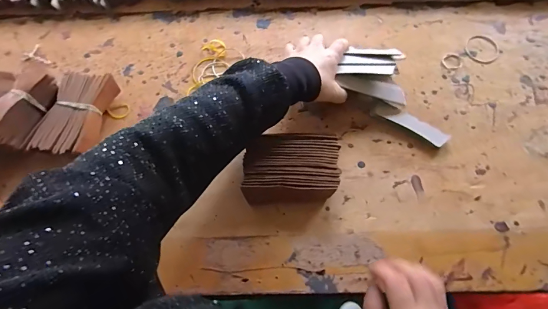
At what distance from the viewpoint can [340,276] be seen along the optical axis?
0.408 metres

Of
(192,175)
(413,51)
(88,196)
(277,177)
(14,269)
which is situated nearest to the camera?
(14,269)

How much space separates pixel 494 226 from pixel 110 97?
559 mm

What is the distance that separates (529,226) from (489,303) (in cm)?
63.6

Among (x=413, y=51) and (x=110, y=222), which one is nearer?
(x=110, y=222)

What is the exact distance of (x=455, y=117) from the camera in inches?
19.32

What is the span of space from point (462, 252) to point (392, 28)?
365 millimetres

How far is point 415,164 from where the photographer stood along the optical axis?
0.460m

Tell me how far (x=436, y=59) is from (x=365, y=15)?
0.463ft

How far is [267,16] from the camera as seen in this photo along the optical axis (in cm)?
57.4

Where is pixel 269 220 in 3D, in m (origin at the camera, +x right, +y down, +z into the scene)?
(-0.006, 0.086, 0.434)

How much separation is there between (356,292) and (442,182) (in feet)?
0.624

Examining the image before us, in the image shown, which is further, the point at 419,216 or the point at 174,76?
the point at 174,76

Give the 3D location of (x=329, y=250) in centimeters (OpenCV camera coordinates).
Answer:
(7.0, 12.1, 41.7)

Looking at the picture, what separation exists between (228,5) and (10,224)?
49.0cm

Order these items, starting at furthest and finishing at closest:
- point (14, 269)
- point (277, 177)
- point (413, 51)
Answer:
point (413, 51), point (277, 177), point (14, 269)

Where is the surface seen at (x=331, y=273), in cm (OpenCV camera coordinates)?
(7.1, 14.7, 40.8)

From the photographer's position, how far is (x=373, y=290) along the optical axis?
0.350 meters

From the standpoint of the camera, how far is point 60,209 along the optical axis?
226mm

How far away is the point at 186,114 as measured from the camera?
0.317 metres

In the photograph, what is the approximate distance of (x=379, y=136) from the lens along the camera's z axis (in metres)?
0.479

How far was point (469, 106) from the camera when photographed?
497mm

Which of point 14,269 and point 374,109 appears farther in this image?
point 374,109
